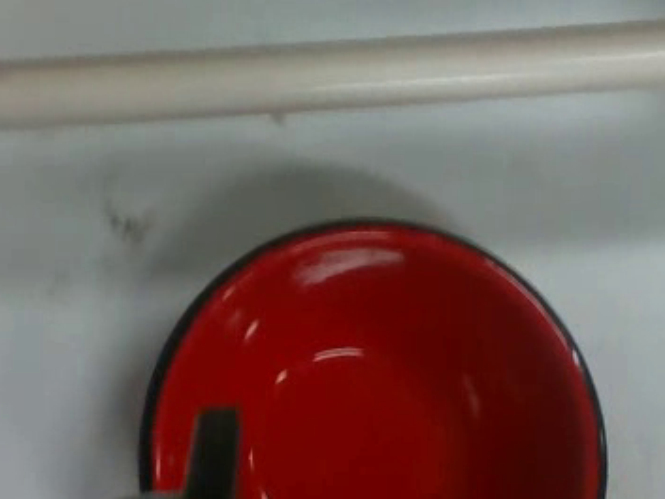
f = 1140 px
### Tell me if the spot at x=453, y=287 is nearer to the camera than 1000 mm.
A: No B: Yes
B

### what depth is the empty red bowl at x=372, y=413 at
A: 723 mm B: 443 mm
B

### What's the camera depth reading for the spot at x=332, y=19?
A: 480 mm B: 979 mm C: 1997 mm
A

### How much distance separates the camera from the spot at x=245, y=381?
A: 92 mm B: 197 mm C: 43 mm D: 421 mm
D

### Can you measure the empty red bowl at x=372, y=413 to the spot at x=332, y=19?
A: 83 mm B: 331 mm C: 166 mm
C

### dist the spot at x=601, y=48 to the spot at x=453, y=287?
A: 103 mm B: 181 mm
A

